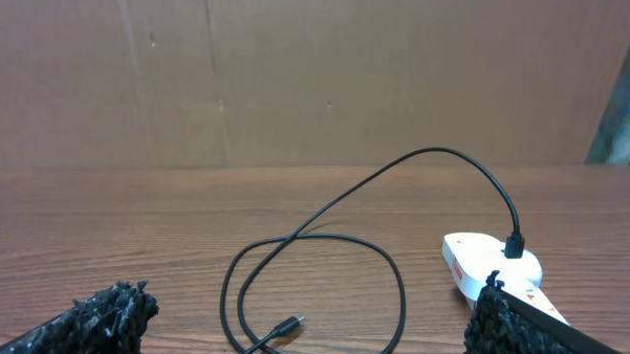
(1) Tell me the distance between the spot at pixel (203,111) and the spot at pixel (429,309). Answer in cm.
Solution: Roughly 48.2 cm in a straight line.
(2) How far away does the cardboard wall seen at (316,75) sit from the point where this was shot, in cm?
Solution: 57.5 cm from the camera.
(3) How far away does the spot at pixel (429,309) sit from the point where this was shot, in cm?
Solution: It's roughly 32.6 cm from the lens.
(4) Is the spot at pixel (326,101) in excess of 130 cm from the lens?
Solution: No.
